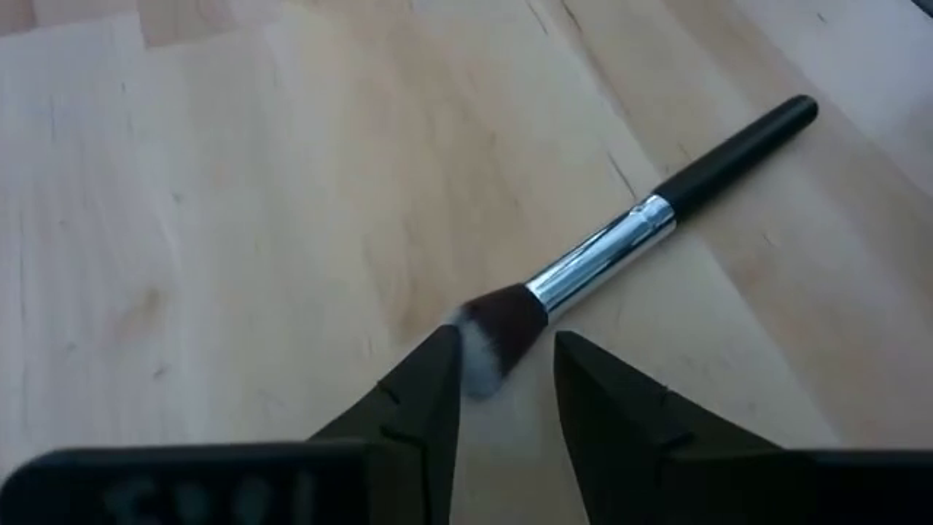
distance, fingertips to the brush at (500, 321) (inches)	0.3
